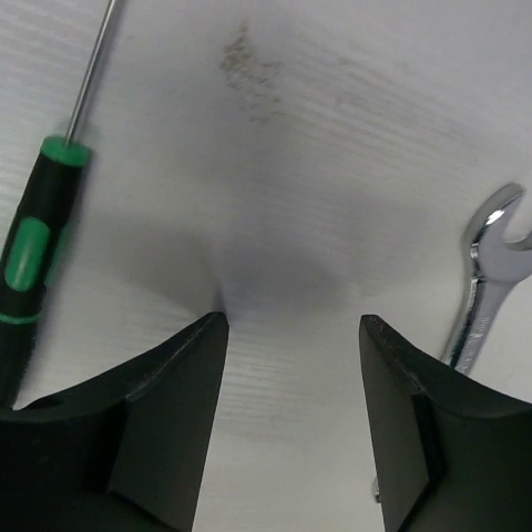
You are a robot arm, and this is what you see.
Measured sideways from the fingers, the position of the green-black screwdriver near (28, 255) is seven centimetres to the left.
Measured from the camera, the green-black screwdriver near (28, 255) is eleven centimetres away.
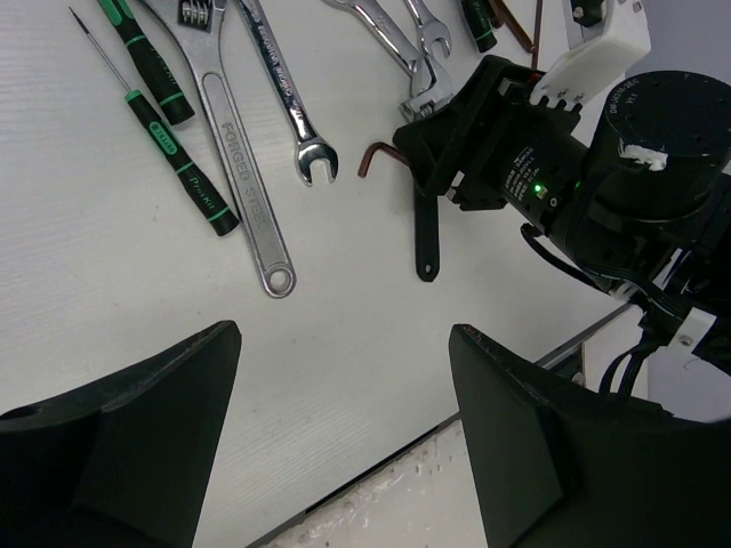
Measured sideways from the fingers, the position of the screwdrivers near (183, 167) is ten centimetres to the left.
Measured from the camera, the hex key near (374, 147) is thirty-six centimetres away.
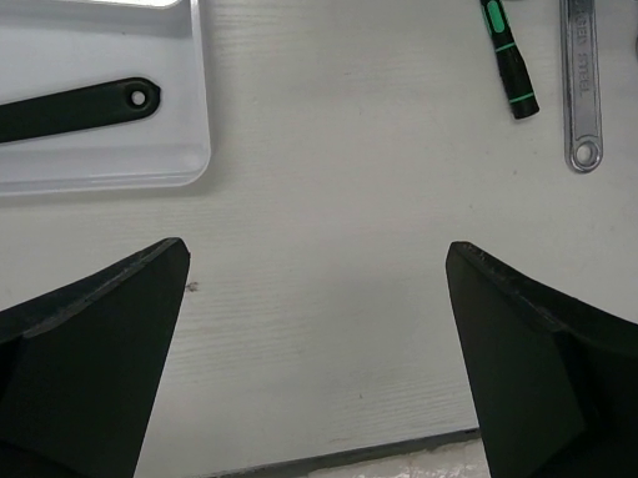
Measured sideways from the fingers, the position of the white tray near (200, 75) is eight centimetres to the left.
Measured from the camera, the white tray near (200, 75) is twenty-nine centimetres away.
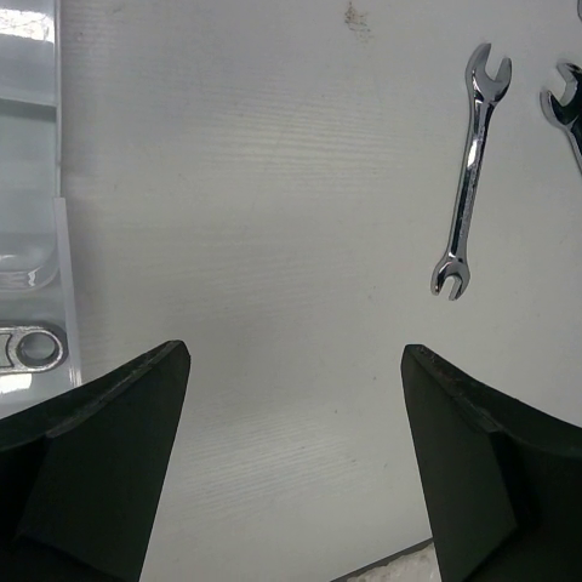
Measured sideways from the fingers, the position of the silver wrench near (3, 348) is fifteen centimetres to the left.
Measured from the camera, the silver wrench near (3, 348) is twenty-three centimetres away.
